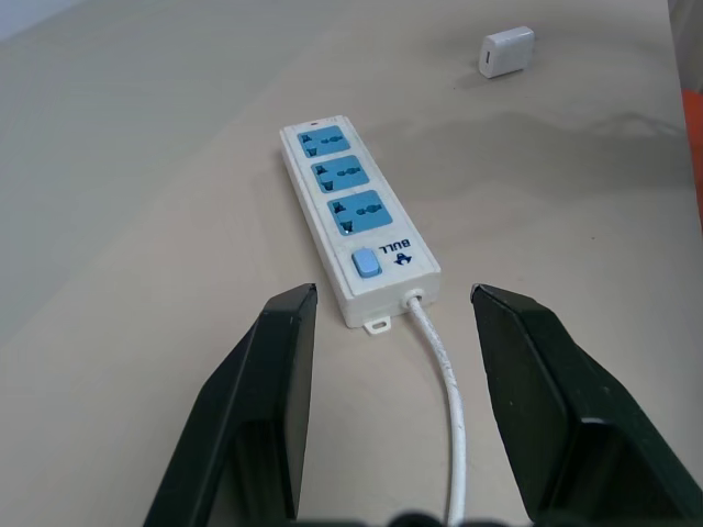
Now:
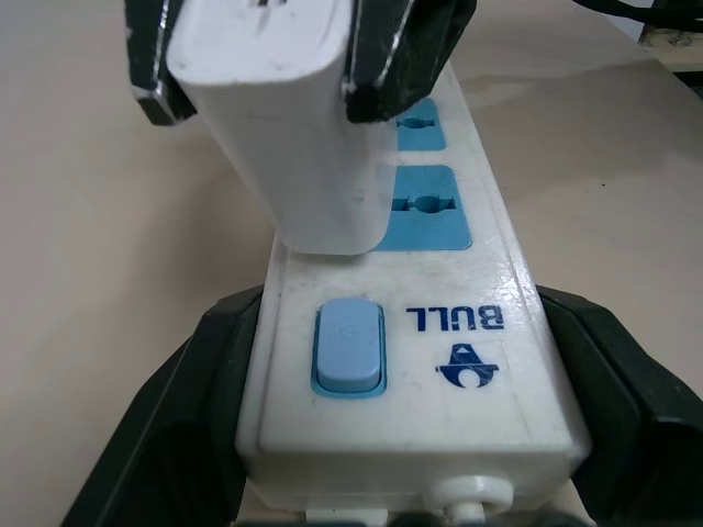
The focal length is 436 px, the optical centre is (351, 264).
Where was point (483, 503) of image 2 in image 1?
moved
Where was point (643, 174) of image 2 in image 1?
[657, 239]
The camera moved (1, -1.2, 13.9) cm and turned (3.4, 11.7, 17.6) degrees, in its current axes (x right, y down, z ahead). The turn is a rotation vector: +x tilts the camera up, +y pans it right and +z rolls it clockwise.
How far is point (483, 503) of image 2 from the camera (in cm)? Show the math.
Same point in image 1: it moved, so can't triangulate
Depth ≈ 7.1 cm
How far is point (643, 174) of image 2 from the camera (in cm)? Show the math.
Same point in image 1: (657, 239)
Lens distortion: small
With the camera's turn undone = (657, 239) rotated by (-3.4, -11.7, -17.6) degrees = (524, 197)
Shift in x = 524 − 643 = -119 px
Pixels from centre = 524 − 351 = 173 px
Depth = (focal length × move right − pixels from centre × move ahead) / shift = (436 × 1 − 173 × 13.9) / (-119) = (436 − 2404.7) / (-119) = -1968.7 / (-119) = 16.5 cm
